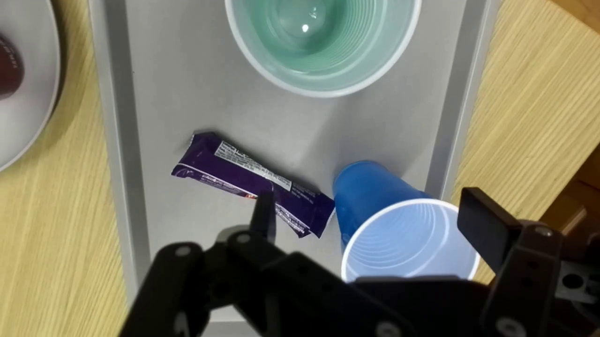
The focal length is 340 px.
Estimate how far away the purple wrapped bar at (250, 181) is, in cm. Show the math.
Actual size ≈ 14.1 cm
Endpoints: (186, 150), (328, 220)
Size in pixels = √((328 - 186)² + (220 - 150)²) = 158 px
Distance from the camera = focal length · actual size / size in pixels = 340 · 14.1 / 158 = 30.3 cm
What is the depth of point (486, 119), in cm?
32.0
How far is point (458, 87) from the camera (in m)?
0.295
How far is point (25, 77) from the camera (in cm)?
26.6
